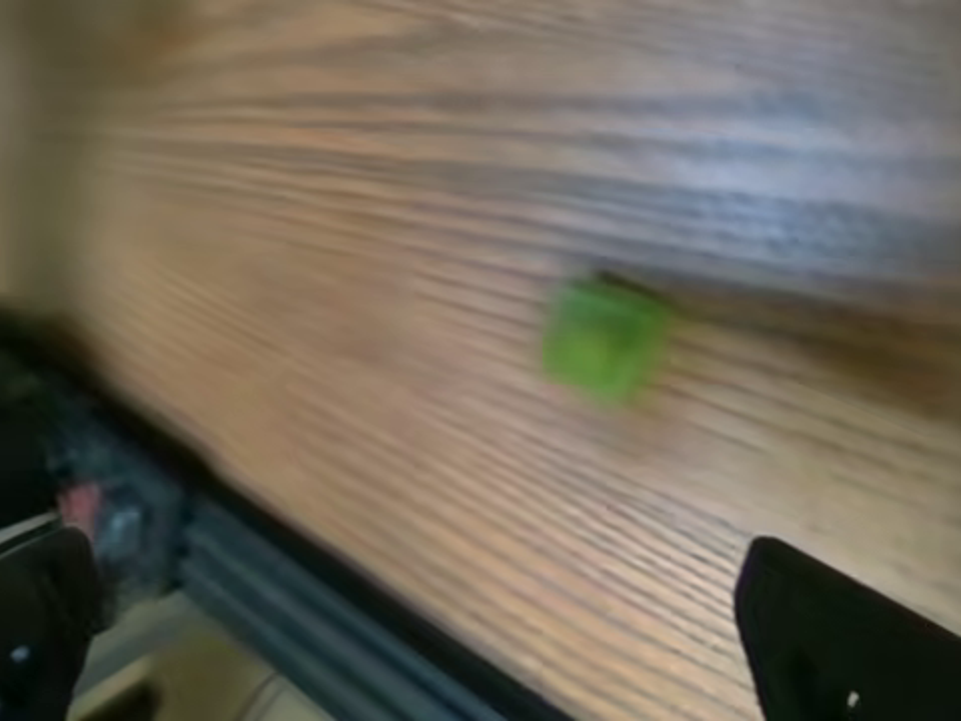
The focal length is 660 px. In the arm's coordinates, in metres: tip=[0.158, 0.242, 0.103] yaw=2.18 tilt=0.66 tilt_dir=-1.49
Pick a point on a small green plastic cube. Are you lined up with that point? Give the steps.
Small green plastic cube: at (607, 327)
Where the gripper would land if lowered vertically: (638, 416)
Error right in the image ≈ -0.008 m
Error up in the image ≈ 0.027 m
Image right, in the arm's axes = (cos(yaw), sin(yaw)) = (cos(2.18), sin(2.18)) = (-0.572, 0.820)
Image up, in the arm's axes = (-sin(yaw), cos(yaw)) = (-0.820, -0.572)
Move = error right × image right + error up × image up = -0.008 × (-0.572, 0.820) + 0.027 × (-0.820, -0.572) = (-0.018, -0.022) m
Target = tip + move = (0.158, 0.242) + (-0.018, -0.022) = (0.140, 0.220) m
Distance to move = √((-0.018)² + (-0.022)²) = 0.028 m
Lined up (within 0.02 m)? 0.028 ≥ 0.02, so no
